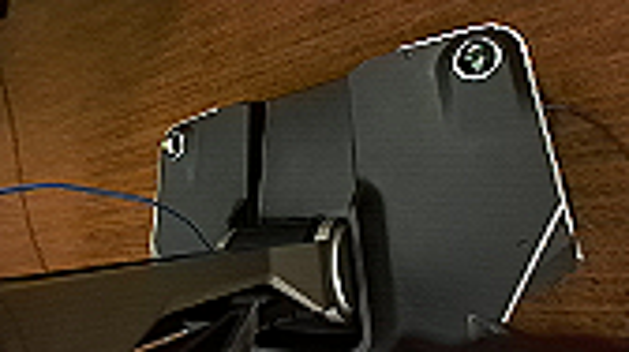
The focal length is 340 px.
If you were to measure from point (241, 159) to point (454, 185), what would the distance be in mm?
346

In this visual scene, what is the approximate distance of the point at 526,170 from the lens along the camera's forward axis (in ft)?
1.276

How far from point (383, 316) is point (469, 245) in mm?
134

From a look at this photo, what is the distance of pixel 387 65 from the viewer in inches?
19.25

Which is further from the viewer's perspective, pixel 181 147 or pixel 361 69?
pixel 181 147

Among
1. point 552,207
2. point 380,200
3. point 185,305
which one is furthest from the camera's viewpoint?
point 380,200

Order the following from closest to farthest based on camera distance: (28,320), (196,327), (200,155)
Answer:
(28,320)
(196,327)
(200,155)

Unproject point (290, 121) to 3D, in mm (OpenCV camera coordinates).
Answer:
(-43, -97, 610)

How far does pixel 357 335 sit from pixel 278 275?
6.88 inches

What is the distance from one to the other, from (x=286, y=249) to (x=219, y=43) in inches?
30.18

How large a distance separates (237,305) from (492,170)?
324 mm

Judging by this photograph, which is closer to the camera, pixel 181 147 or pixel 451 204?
pixel 451 204

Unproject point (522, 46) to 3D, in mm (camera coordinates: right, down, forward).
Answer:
(256, -158, 414)

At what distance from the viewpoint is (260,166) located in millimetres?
598

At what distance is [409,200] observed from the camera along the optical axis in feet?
1.418

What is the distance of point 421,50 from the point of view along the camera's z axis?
0.469 metres

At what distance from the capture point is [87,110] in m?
1.138

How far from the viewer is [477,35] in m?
0.437

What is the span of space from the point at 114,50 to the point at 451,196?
1.165m

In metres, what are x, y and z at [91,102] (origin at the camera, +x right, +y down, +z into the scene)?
(-0.739, -0.241, 1.121)

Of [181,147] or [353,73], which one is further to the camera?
[181,147]

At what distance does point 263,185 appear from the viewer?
589 millimetres

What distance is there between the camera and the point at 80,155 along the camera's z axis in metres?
1.006
